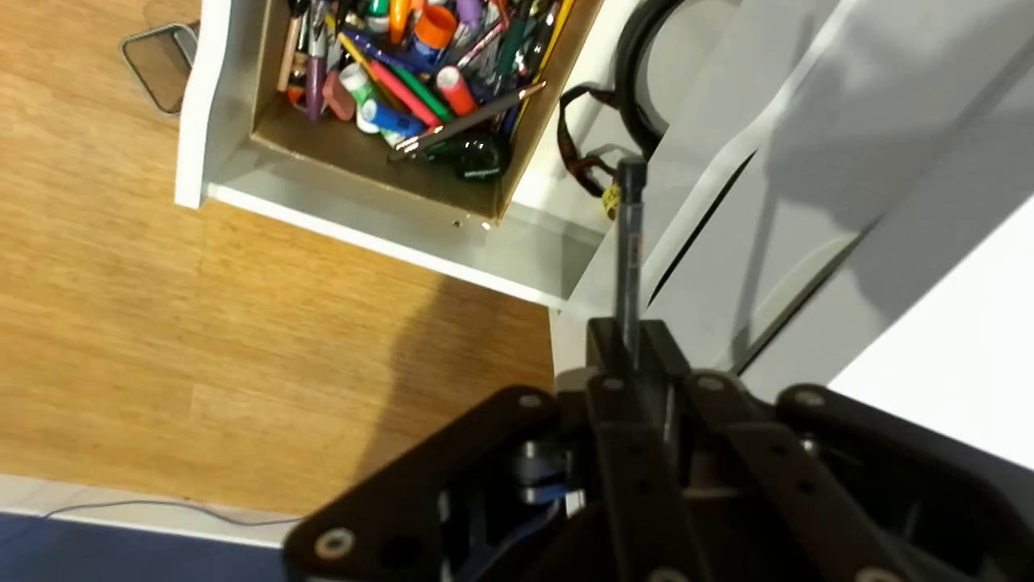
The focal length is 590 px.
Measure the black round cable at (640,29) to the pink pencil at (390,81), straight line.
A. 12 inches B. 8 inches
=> B
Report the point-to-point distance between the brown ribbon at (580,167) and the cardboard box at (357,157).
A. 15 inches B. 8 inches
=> B
